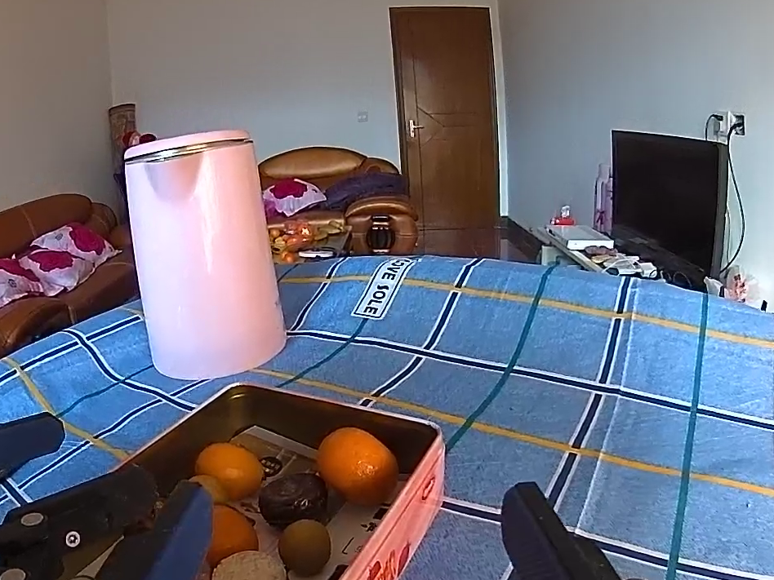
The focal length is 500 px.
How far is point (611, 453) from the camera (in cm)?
29.2
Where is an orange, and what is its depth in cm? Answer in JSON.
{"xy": [355, 463], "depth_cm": 25.7}
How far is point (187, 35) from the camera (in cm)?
358.0
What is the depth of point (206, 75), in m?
3.748
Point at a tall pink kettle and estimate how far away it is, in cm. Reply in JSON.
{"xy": [210, 298], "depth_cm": 42.0}
